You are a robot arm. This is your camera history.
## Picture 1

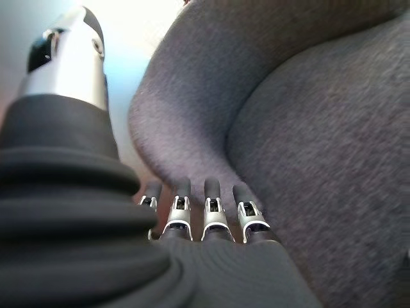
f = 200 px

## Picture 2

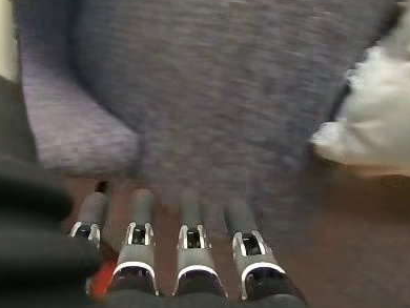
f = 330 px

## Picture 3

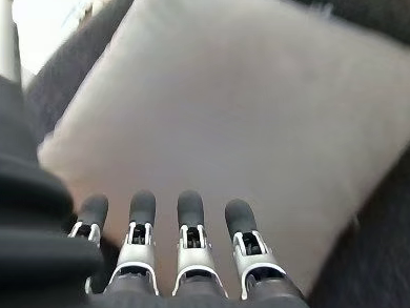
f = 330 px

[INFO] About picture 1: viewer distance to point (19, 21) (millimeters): 832
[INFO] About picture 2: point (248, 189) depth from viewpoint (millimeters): 344
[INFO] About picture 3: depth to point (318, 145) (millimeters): 358
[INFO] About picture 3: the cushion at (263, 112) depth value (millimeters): 356
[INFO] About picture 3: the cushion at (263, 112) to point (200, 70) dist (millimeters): 82
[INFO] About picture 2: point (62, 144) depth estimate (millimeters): 372
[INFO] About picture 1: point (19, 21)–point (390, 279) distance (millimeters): 1303
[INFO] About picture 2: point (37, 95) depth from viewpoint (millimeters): 383
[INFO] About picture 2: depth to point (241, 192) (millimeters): 344
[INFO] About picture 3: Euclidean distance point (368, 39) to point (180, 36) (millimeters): 198
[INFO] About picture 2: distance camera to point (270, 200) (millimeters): 365
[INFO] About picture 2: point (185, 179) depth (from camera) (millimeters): 372
